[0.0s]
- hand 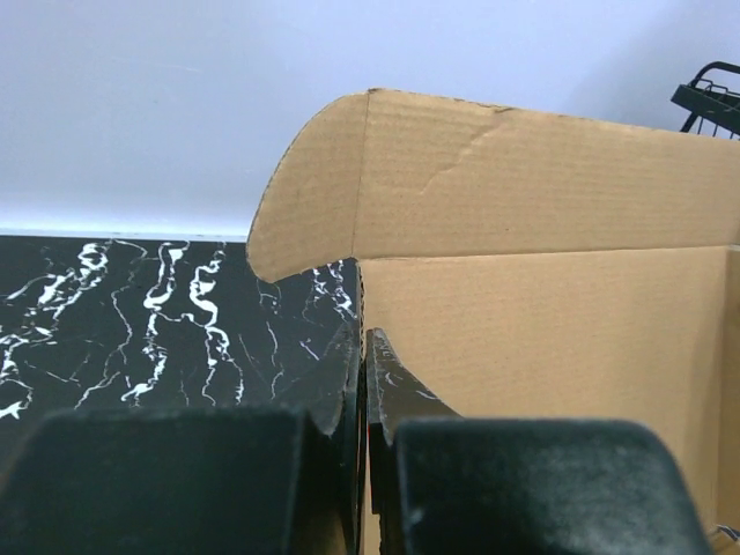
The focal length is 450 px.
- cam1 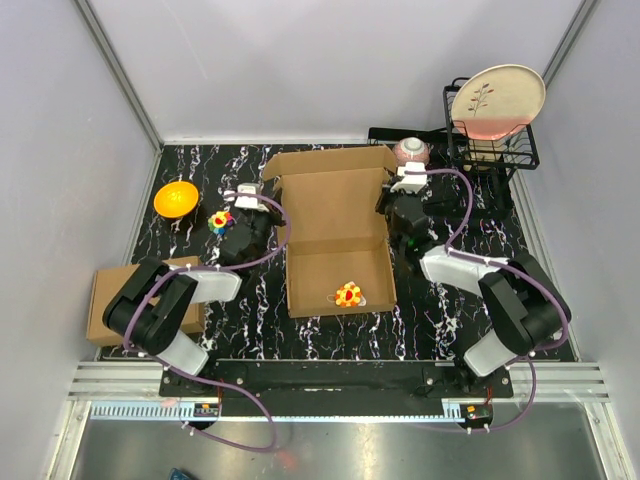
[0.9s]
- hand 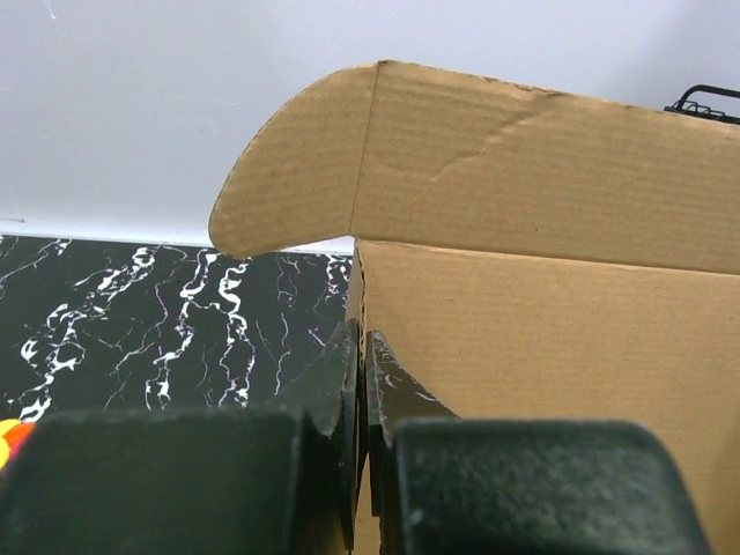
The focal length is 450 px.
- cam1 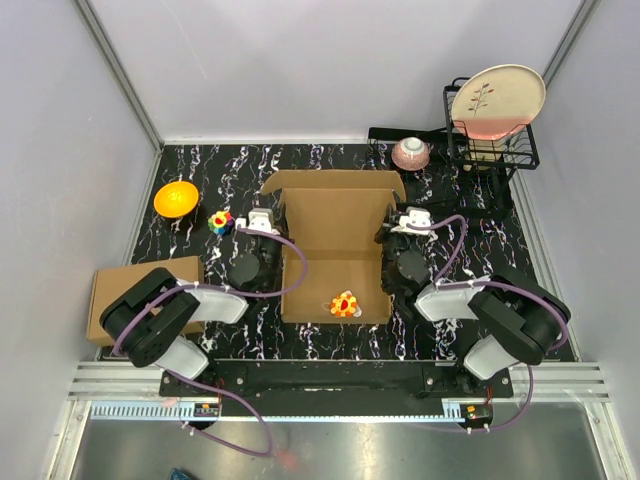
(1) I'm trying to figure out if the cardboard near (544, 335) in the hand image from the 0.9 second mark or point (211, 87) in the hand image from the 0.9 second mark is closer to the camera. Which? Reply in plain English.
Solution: I'd say the cardboard near (544, 335) in the hand image from the 0.9 second mark.
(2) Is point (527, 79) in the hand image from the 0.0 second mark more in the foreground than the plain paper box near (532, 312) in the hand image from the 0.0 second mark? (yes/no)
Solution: No.
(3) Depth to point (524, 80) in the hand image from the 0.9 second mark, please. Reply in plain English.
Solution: Estimated at 0.534 meters.
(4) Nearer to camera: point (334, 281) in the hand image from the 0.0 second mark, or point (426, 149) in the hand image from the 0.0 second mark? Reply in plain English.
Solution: Pretty sure it's point (426, 149) in the hand image from the 0.0 second mark.
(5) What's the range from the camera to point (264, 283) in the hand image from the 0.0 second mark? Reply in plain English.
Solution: Around 0.467 meters.
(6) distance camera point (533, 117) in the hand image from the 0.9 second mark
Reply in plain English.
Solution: Looks like 0.152 meters.
